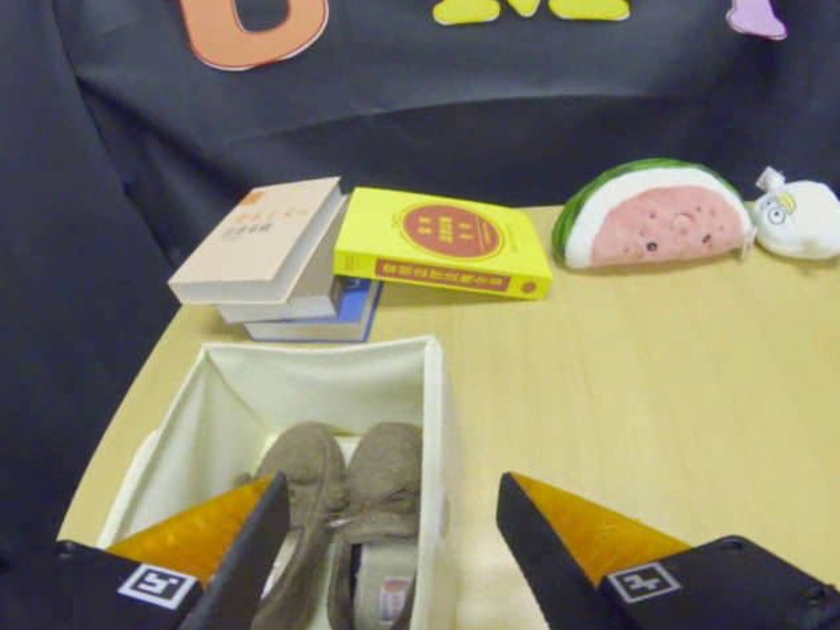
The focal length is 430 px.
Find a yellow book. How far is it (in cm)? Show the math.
Position in the image: (443, 243)
Edges: (341, 229), (546, 255)
Apparent size = sqrt((546 - 341)**2 + (255 - 229)**2) = 207 px
Actual size ~ 26.8 cm
Depth = focal length * actual size / apparent size = 430 * 26.8 / 207 = 55.7 cm
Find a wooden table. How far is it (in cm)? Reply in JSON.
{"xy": [687, 393], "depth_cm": 35.9}
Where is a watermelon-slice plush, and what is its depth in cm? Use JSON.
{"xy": [651, 213], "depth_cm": 47.3}
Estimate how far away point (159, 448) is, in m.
0.242
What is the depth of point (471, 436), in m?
0.375
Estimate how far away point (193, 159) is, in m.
0.812
